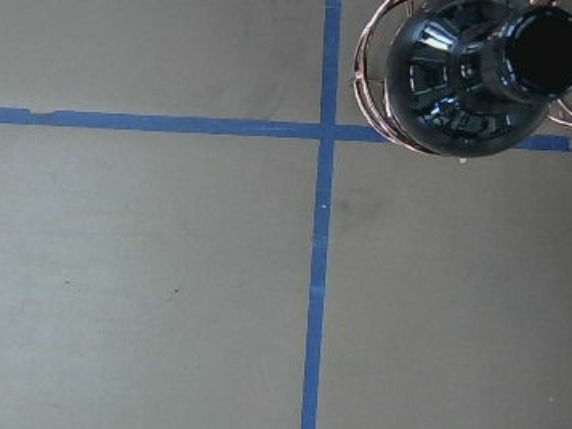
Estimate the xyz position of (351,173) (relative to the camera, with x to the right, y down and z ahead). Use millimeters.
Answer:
(42, -26, 472)

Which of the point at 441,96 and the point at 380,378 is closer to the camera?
the point at 441,96

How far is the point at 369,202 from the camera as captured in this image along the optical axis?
0.474 metres

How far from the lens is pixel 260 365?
0.494 metres

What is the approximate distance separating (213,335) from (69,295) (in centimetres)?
9.8

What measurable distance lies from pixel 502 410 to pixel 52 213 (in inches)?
12.75

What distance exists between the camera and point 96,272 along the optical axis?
0.489 meters

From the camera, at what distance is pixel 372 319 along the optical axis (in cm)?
48.6

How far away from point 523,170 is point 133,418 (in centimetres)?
30.5

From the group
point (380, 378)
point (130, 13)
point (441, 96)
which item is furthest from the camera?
point (380, 378)

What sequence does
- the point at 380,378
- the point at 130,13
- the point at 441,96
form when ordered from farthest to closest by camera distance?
the point at 380,378 > the point at 130,13 > the point at 441,96

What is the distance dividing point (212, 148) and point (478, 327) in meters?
0.209

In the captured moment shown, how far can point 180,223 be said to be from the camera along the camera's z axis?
0.482 m

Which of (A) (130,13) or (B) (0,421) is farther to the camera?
(B) (0,421)

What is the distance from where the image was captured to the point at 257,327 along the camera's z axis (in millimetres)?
490

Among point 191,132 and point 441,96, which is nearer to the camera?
point 441,96

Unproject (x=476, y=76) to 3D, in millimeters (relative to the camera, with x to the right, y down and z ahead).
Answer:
(68, -49, 262)

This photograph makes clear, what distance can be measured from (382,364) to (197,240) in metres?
0.146

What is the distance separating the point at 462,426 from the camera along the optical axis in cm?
49.5

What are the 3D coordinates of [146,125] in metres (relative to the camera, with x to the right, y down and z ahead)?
(-0.088, -0.057, 0.472)

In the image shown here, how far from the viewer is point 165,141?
47.4cm

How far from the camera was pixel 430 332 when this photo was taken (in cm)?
48.6

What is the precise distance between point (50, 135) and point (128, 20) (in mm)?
89
